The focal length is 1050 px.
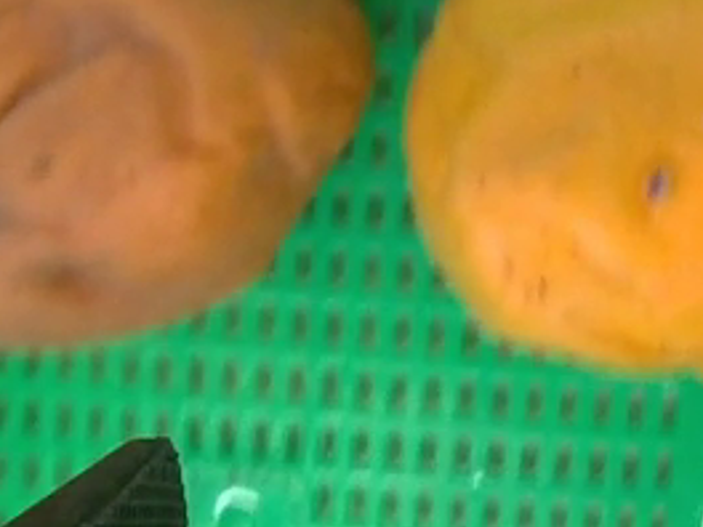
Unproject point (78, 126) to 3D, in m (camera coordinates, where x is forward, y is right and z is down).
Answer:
(0.148, -0.036, -0.019)

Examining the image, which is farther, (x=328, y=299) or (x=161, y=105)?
(x=328, y=299)

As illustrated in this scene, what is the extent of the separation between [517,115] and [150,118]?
1.99 inches

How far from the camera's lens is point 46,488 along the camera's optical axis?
22.7cm

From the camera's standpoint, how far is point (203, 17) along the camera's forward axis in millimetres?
146

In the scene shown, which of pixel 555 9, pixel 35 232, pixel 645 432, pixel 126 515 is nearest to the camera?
pixel 126 515

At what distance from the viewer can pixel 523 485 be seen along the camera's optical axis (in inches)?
8.16

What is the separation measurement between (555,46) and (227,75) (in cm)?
4.6

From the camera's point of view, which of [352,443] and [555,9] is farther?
[352,443]

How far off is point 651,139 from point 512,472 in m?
0.10

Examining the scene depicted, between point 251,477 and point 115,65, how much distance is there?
0.329 feet

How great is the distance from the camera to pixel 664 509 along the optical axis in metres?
0.20

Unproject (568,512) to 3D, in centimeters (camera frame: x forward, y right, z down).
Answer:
(20.6, 4.3, 4.8)

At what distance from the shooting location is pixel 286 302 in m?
0.21

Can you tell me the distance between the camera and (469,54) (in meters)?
0.14

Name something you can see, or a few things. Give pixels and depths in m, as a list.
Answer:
- brown potato (91, 129): 0.148 m

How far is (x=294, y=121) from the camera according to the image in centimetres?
15.1

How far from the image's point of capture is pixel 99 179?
0.15m
